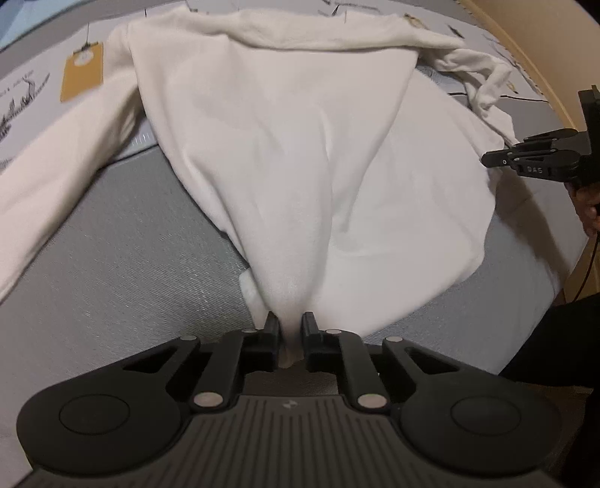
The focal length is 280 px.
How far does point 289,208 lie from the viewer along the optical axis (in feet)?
0.580

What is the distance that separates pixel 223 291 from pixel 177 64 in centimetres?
20.2

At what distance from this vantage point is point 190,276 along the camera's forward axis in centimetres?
18.6

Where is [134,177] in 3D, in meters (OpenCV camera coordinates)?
(-0.129, -0.061, 0.196)

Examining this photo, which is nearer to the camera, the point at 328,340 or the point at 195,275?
the point at 328,340

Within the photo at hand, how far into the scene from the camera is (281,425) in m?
0.052

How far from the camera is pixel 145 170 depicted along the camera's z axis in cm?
19.9

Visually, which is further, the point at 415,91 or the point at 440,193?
the point at 415,91

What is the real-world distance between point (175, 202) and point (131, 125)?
97 millimetres

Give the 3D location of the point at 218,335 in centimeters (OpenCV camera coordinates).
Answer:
(-5.0, 5.6, 17.9)

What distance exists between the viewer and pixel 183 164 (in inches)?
6.97

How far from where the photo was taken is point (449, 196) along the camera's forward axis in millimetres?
250

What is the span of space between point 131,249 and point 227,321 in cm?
8.9

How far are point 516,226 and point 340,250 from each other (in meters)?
0.267

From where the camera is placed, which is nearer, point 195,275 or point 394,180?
point 195,275

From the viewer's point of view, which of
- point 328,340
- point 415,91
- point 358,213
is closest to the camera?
point 328,340

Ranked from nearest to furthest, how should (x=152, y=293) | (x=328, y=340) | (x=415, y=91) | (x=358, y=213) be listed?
(x=328, y=340) → (x=152, y=293) → (x=358, y=213) → (x=415, y=91)

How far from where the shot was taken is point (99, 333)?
0.160 meters

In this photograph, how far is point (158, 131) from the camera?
0.581 ft

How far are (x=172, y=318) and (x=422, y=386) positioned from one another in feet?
0.535

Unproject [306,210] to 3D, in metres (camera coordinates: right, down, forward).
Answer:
(0.009, -0.027, 0.178)

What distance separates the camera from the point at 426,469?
36 millimetres

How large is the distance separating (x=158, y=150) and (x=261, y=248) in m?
0.133
